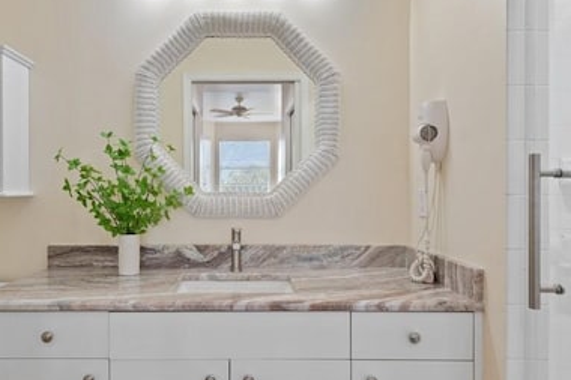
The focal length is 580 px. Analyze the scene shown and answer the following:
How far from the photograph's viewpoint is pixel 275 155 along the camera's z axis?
252 centimetres

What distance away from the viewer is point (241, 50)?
252cm

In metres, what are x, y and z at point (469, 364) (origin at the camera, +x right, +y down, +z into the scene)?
(0.58, 0.55, 1.88)

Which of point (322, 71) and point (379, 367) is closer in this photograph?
point (379, 367)

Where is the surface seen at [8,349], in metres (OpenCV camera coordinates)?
(-0.90, 0.52, 1.81)

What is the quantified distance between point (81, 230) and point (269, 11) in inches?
49.6

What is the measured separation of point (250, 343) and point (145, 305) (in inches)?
14.2

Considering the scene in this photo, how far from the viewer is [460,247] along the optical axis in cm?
202

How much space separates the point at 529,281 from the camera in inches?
64.1

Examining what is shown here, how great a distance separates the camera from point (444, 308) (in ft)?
6.15

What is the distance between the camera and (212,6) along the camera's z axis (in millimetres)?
2500

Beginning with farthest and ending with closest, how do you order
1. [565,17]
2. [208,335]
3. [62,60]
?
[62,60] → [208,335] → [565,17]

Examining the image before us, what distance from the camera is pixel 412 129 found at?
2548mm

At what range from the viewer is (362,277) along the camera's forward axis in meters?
2.33

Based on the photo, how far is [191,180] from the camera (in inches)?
98.0

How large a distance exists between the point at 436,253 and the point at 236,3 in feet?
4.38

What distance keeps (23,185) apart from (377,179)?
1.53m

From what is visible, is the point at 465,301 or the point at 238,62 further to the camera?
the point at 238,62

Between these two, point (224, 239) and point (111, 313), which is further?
point (224, 239)

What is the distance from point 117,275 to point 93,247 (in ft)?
0.80

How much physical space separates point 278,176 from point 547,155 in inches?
45.7

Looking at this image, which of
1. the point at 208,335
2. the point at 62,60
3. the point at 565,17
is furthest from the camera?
the point at 62,60

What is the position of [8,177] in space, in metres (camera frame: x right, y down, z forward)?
(-1.12, -0.05, 2.25)
